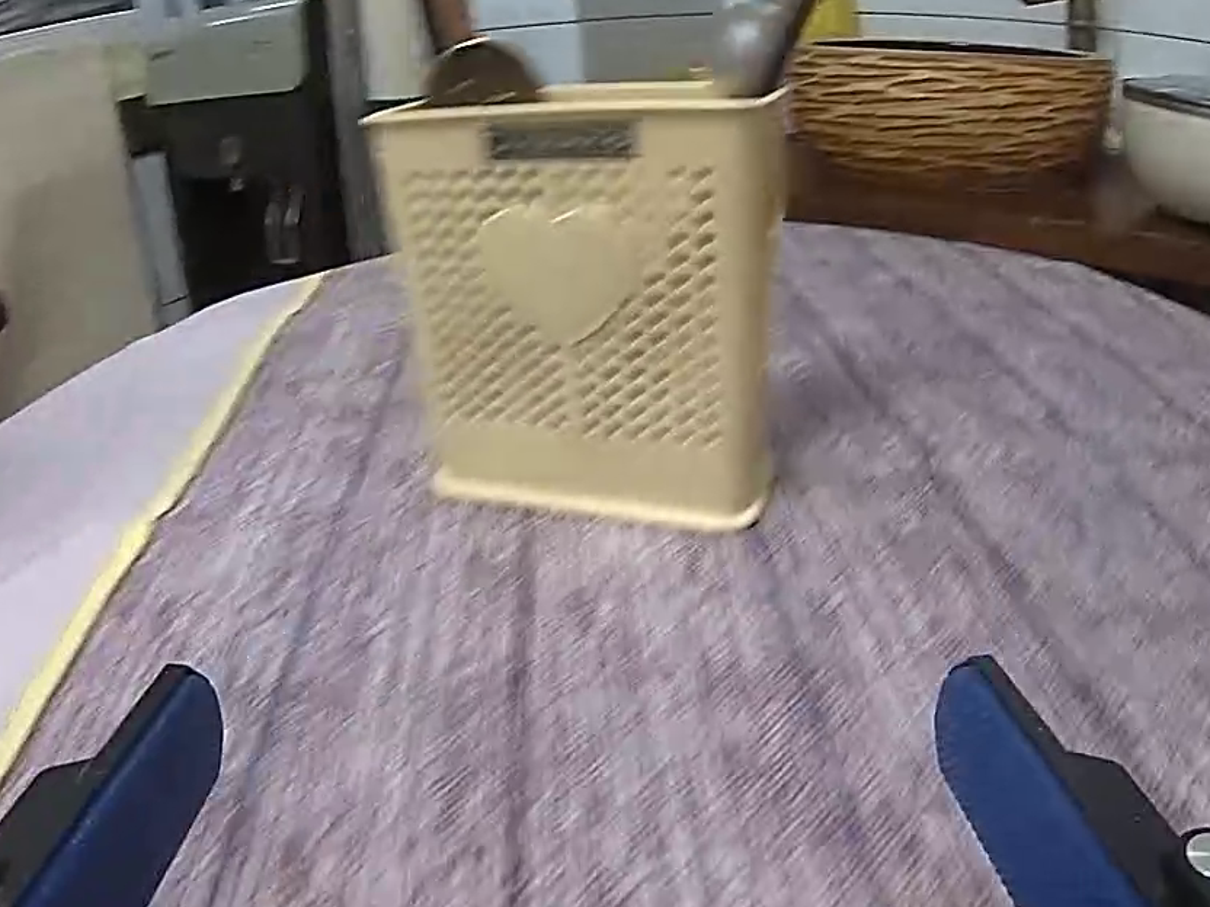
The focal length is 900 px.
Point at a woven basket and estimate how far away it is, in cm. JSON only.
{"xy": [883, 106], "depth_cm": 79.9}
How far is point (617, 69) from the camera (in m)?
1.054
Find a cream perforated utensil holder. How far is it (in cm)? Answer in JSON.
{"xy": [585, 244], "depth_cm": 29.1}
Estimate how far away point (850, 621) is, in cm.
27.1
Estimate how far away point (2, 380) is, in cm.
92.1
